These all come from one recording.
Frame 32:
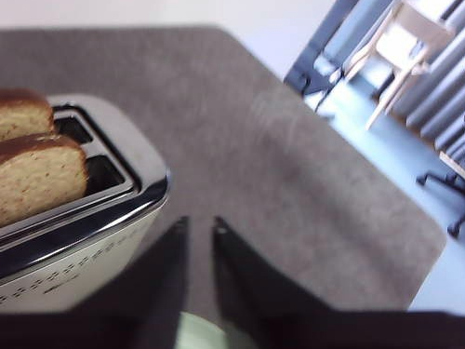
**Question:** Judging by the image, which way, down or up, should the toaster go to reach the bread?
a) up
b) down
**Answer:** a

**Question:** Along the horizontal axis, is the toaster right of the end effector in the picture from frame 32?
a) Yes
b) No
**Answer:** b

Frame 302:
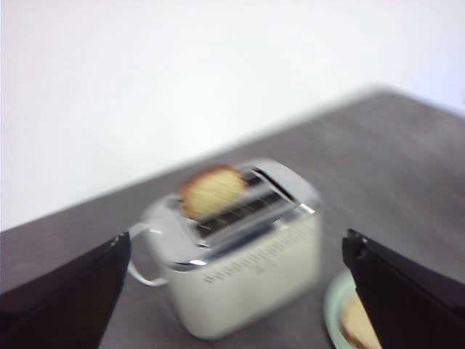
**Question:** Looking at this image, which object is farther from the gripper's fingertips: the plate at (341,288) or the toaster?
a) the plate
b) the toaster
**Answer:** b

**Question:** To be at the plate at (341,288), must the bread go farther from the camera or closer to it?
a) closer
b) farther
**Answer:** a

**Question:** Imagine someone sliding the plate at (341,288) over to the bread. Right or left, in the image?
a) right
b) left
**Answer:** b

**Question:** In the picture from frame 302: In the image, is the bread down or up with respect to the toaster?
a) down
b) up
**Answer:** b

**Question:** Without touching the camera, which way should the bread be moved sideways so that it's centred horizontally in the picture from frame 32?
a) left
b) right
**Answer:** b

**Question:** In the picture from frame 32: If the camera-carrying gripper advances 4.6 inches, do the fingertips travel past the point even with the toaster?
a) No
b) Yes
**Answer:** a

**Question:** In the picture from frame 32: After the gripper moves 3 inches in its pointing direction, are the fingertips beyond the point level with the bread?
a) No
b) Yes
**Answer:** a

